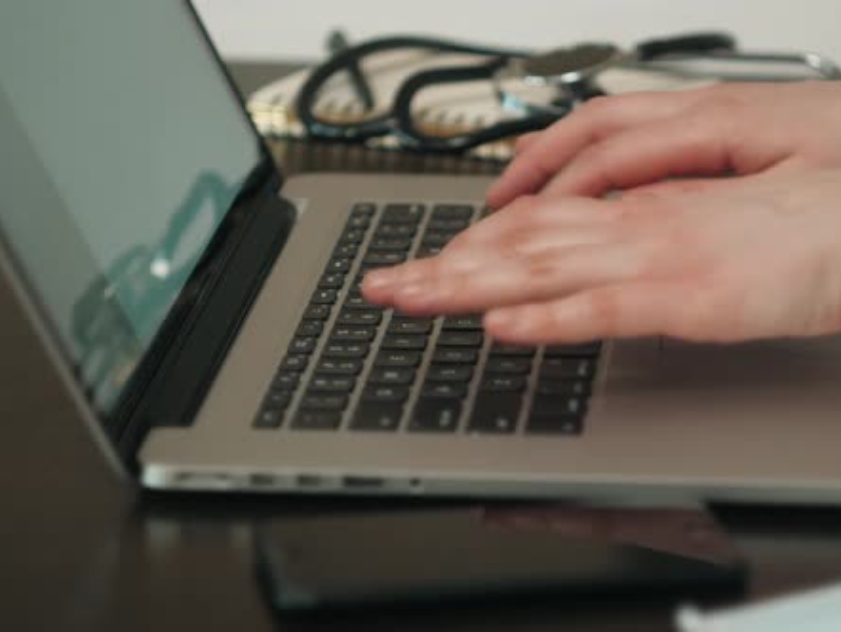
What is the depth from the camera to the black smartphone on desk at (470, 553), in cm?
78.2
